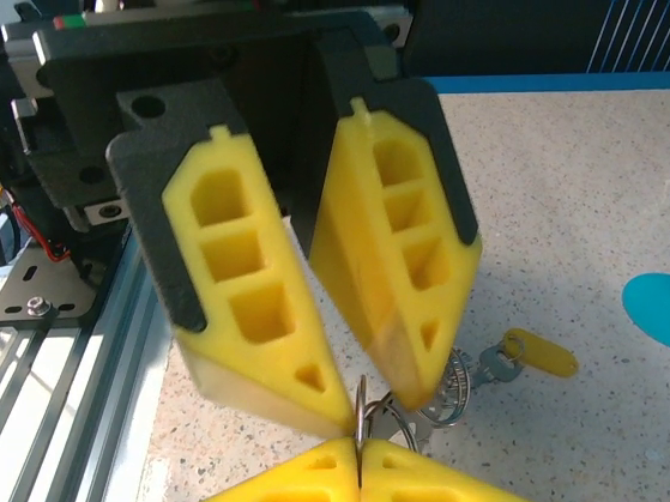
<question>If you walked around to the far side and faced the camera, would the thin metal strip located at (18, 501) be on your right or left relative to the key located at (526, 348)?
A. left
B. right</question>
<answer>B</answer>
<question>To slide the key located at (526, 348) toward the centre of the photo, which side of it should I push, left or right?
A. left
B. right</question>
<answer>B</answer>
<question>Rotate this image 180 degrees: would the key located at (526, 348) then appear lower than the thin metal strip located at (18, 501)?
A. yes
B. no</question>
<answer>A</answer>
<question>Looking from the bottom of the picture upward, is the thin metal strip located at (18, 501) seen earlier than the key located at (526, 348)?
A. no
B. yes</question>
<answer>B</answer>
